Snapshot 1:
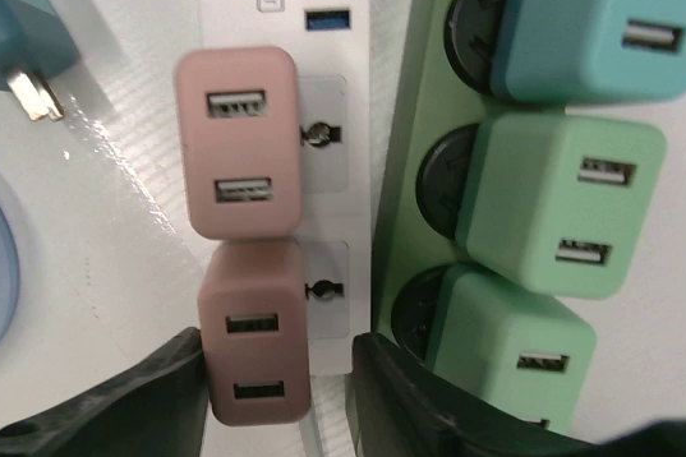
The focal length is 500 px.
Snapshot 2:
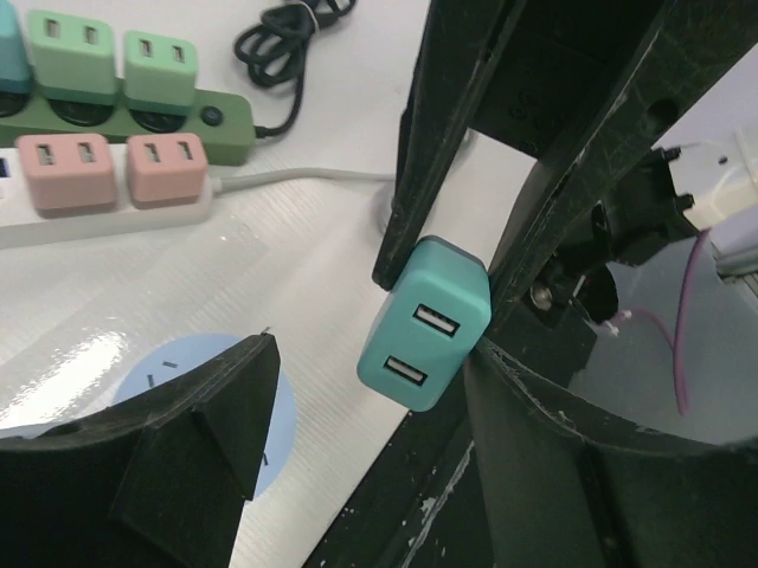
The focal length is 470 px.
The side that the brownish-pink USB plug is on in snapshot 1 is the left.
